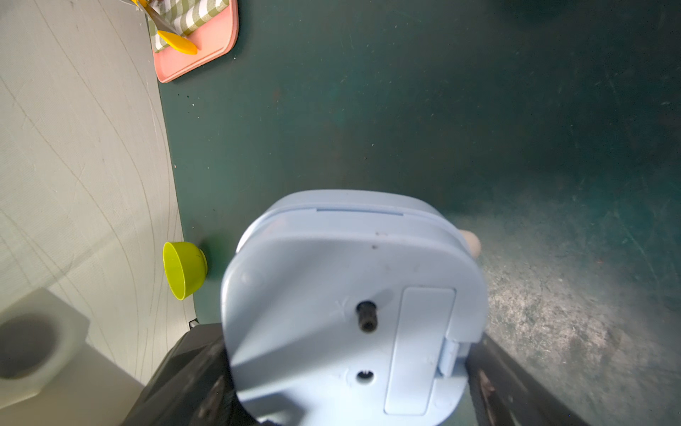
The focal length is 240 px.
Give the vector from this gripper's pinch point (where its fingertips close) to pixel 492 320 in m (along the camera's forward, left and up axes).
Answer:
(0.088, -0.112, -0.029)

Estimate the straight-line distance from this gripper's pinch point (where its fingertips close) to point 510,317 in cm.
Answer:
14.7

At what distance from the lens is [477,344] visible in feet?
0.28

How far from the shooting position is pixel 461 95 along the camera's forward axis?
6.97 inches

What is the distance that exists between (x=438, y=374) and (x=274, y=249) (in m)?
0.07

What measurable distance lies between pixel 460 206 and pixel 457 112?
67 millimetres

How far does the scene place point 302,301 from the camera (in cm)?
8.0

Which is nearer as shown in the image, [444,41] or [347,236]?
[347,236]

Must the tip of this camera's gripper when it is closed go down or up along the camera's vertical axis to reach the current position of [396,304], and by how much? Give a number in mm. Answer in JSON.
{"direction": "up", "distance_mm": 21}

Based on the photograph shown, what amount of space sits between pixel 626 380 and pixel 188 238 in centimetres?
68.5

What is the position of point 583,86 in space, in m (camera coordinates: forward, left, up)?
(0.138, -0.138, 0.066)

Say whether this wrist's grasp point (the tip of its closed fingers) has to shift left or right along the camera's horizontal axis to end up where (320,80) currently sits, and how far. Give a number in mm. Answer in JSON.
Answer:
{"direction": "left", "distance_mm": 27}

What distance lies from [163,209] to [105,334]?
0.830 ft

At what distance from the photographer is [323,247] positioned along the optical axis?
0.07m

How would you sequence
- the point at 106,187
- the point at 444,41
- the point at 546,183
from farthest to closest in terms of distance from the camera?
the point at 106,187, the point at 444,41, the point at 546,183

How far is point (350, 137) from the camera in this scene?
0.792ft

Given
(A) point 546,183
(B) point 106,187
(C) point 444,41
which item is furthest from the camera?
(B) point 106,187

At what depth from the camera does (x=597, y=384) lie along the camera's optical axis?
0.15 m

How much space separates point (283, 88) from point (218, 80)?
0.17 metres

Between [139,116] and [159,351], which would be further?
[159,351]

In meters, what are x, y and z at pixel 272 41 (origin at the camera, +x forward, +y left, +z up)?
(0.293, 0.089, 0.192)

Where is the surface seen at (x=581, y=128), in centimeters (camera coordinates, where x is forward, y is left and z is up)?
(14.1, -14.0, 4.4)

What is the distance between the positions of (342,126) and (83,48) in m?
0.57

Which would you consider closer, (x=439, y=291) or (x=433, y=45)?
(x=439, y=291)

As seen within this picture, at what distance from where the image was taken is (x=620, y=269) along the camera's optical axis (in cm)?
13.9

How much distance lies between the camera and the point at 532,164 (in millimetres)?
157

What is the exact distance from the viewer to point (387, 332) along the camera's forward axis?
0.08m
